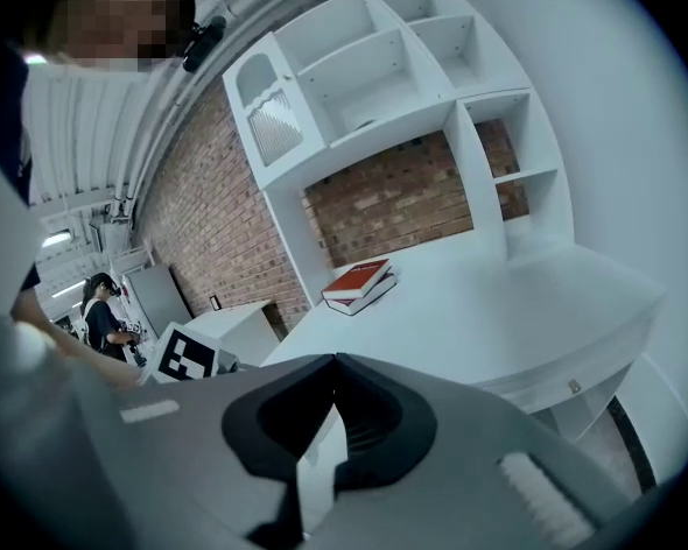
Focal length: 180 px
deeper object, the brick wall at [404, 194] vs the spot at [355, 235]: spot at [355, 235]
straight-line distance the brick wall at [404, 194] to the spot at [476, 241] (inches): 14.1
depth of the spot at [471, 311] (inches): 13.4
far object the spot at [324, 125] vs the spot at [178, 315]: spot at [178, 315]
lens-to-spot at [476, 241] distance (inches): 23.4
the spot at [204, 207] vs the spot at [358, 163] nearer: spot at [358, 163]
